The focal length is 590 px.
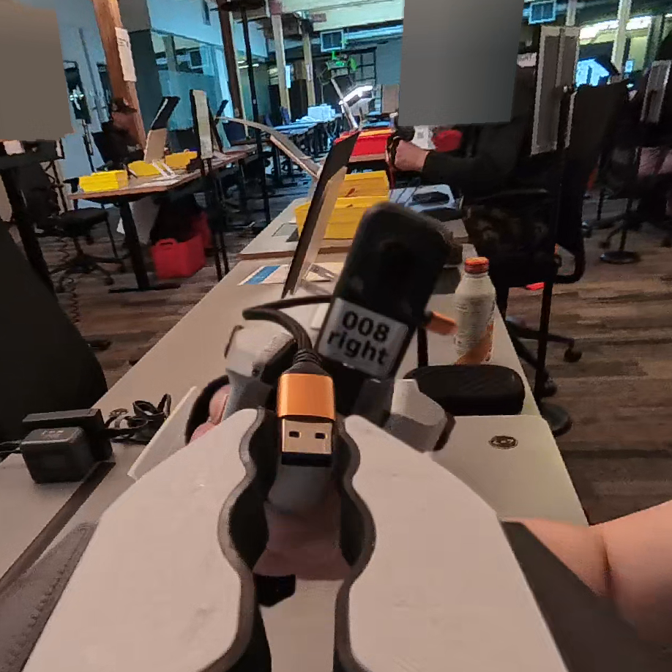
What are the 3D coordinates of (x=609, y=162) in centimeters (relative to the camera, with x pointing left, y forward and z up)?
(-185.5, 447.4, 109.2)

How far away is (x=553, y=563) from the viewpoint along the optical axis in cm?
8.3

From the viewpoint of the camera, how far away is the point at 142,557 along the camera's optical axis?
81mm

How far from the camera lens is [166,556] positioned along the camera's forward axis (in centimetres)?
8.1

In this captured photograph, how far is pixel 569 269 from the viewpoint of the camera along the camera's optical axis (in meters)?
2.42

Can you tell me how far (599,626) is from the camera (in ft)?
0.24

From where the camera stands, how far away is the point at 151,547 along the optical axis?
0.273 ft

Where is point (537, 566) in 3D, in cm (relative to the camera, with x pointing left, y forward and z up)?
(-3.0, 8.2, -3.4)

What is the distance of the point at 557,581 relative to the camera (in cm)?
7.9

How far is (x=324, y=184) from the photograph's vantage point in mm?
1188

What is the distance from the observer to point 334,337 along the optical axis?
30.6cm

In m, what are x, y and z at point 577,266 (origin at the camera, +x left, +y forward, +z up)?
(-0.909, 2.382, 0.221)
